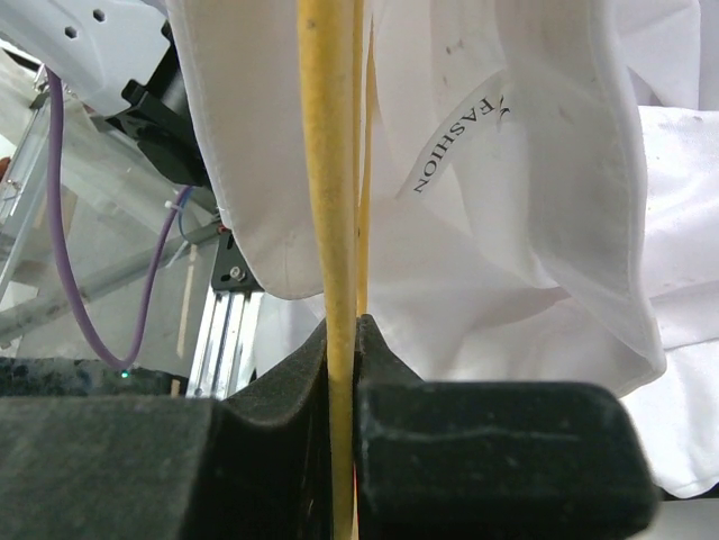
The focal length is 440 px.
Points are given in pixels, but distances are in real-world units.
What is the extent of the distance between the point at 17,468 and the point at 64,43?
0.298m

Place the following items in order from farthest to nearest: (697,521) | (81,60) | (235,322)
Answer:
(235,322) → (81,60) → (697,521)

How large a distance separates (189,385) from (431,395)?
0.374m

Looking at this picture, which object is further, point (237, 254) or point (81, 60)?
point (237, 254)

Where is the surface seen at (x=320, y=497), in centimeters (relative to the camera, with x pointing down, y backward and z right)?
(3.5, -6.7, -0.7)

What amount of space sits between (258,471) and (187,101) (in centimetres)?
29.9

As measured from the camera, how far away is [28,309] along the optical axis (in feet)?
2.181

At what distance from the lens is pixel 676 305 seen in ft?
0.590

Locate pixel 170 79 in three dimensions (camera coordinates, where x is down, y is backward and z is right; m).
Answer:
(-0.120, -0.282, -0.127)

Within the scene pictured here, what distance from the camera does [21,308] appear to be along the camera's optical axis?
658 mm

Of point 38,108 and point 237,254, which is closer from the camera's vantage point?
point 237,254

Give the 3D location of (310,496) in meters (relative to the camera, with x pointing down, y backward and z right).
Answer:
(0.032, -0.062, -0.008)

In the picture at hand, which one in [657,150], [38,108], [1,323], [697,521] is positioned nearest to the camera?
[657,150]

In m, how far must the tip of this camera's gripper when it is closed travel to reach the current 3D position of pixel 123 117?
0.233

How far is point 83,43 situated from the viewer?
251 mm

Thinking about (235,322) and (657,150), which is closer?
(657,150)

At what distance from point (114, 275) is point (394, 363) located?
0.875 m

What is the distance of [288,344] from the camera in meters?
0.309

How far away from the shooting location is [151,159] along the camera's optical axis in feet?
1.038

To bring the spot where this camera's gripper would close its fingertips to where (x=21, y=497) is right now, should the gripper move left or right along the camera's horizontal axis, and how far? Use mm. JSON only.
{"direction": "left", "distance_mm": 20}

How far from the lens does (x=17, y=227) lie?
0.644m

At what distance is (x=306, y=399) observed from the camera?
74 millimetres

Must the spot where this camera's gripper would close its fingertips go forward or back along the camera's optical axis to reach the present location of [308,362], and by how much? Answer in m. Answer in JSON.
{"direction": "back", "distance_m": 0.053}

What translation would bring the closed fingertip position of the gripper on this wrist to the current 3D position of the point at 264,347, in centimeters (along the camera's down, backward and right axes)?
(4.2, -17.4, -7.3)

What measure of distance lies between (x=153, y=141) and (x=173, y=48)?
0.060 m

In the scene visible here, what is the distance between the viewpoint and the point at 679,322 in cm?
18.2

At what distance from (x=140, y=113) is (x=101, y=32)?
0.047 m
